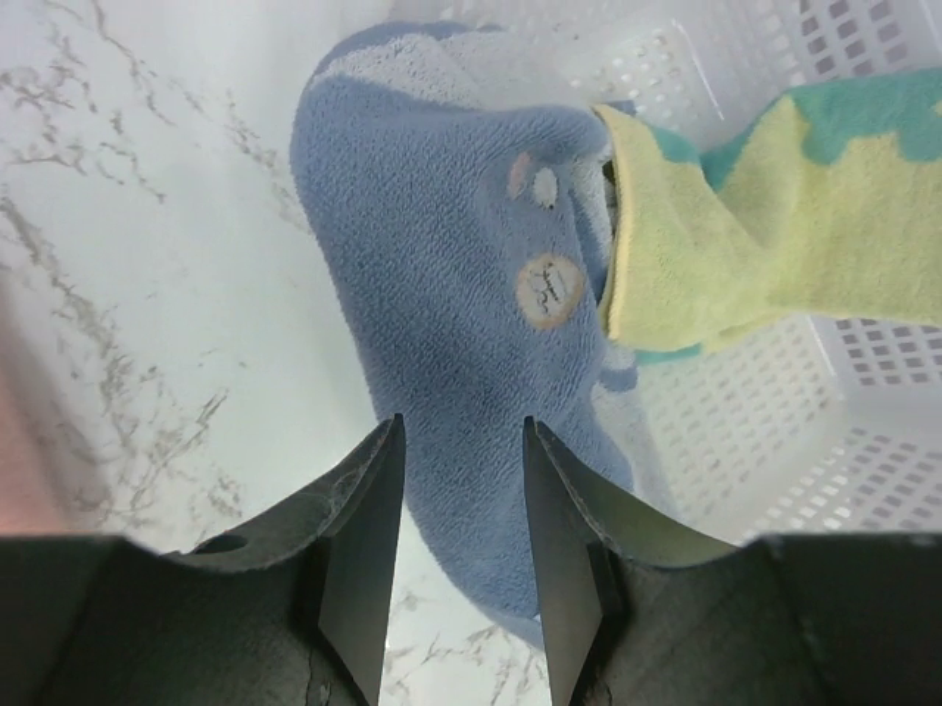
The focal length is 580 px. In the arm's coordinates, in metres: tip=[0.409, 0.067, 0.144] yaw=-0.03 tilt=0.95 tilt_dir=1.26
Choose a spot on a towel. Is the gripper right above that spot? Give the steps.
Towel: at (813, 214)
Spot straight below the gripper: (431, 426)
Gap right in the picture ≈ 0.224 m
Gap up in the picture ≈ 0.098 m
Picture right, in the arm's axes = (cos(yaw), sin(yaw)) = (cos(-0.03), sin(-0.03)) = (1.000, -0.030)
Picture up, in the arm's axes = (-sin(yaw), cos(yaw)) = (0.030, 1.000)
Move = gap right · picture right + gap up · picture up = 0.224 · (1.000, -0.030) + 0.098 · (0.030, 1.000) = (0.227, 0.091) m
Target = tip + move = (0.409, 0.067) + (0.227, 0.091) = (0.636, 0.158) m
Length of the move = √(0.227² + 0.091²) = 0.245 m
Lined up (within 0.02 m)? 0.245 ≥ 0.02, so no
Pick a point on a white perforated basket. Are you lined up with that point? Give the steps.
White perforated basket: at (805, 430)
Spot straight below the gripper: (431, 426)
Gap right in the picture ≈ 0.277 m
Gap up in the picture ≈ -0.023 m
Picture right, in the arm's axes = (cos(yaw), sin(yaw)) = (cos(-0.03), sin(-0.03)) = (1.000, -0.030)
Picture up, in the arm's axes = (-sin(yaw), cos(yaw)) = (0.030, 1.000)
Move = gap right · picture right + gap up · picture up = 0.277 · (1.000, -0.030) + (-0.023) · (0.030, 1.000) = (0.276, -0.031) m
Target = tip + move = (0.409, 0.067) + (0.276, -0.031) = (0.685, 0.036) m
Length of the move = √(0.276² + (-0.031)²) = 0.278 m
Lined up (within 0.02 m)? 0.278 ≥ 0.02, so no
